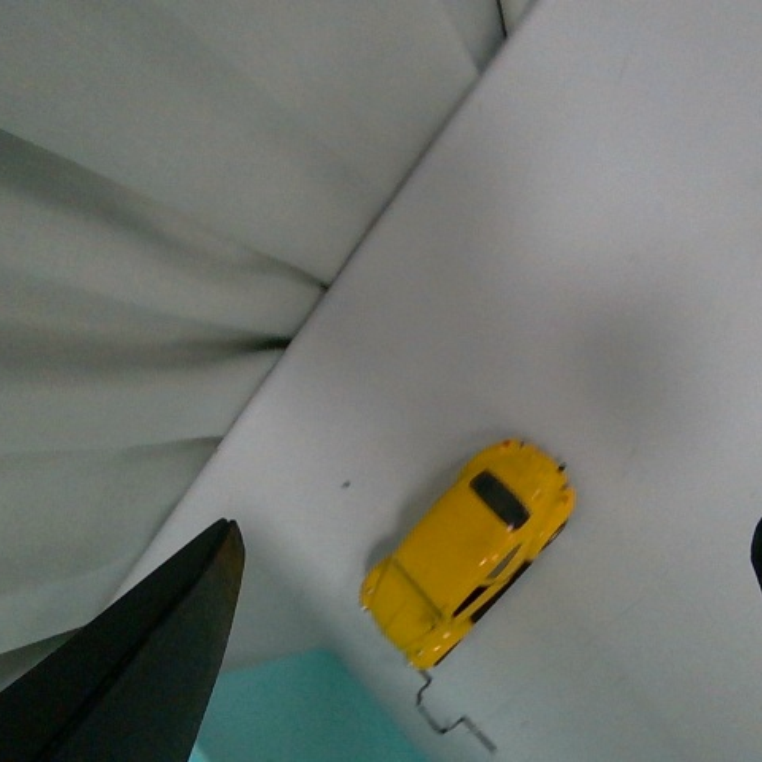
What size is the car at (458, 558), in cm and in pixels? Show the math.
Physical size ≈ 10.3 cm
Edge pixels: (387, 637), (550, 457)
Size in pixels = √((550 - 387)² + (637 - 457)²) = 243 px
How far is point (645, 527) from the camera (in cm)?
25.6
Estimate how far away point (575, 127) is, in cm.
28.1
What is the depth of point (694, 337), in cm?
25.5
